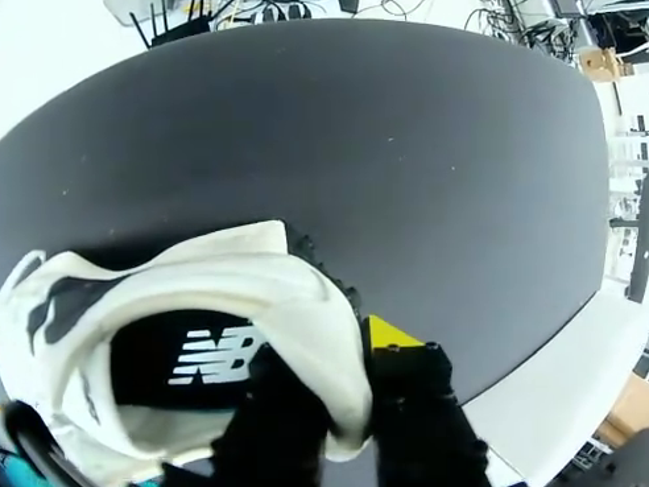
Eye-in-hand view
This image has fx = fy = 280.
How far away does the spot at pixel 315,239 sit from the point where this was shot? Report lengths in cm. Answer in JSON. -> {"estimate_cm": 18.4}
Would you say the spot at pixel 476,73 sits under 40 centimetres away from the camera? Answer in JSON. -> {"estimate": true}
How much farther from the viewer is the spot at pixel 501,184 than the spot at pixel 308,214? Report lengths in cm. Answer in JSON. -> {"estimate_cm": 3.2}
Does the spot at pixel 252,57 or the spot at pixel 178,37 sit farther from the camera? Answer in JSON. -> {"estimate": "spot at pixel 178,37"}
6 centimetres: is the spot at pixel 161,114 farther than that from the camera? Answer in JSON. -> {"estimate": true}
